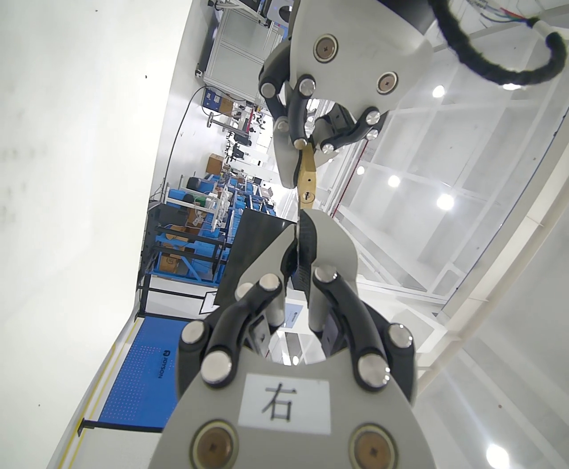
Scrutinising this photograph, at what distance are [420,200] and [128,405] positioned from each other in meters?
5.350

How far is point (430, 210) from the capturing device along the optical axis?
383.5 centimetres

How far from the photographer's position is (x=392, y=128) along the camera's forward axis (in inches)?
194.41

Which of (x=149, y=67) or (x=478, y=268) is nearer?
(x=149, y=67)

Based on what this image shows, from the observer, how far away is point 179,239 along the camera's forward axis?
2549 millimetres

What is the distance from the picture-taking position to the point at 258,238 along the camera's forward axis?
2.218 meters

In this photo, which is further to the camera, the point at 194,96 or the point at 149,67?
the point at 194,96

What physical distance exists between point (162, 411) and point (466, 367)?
4.824 metres

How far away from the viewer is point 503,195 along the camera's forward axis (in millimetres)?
2855

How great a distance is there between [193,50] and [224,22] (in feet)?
1.834

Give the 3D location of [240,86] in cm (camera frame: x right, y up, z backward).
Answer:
(-59.4, 164.5, -253.3)

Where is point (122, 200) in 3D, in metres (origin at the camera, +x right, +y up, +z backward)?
(-0.272, 0.036, -0.333)

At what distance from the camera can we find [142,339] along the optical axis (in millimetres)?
2895

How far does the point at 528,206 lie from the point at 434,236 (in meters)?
1.556

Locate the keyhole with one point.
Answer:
(306, 195)

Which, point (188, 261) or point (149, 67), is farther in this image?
point (188, 261)

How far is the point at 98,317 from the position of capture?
35.5cm

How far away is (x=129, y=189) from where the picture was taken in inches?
13.65
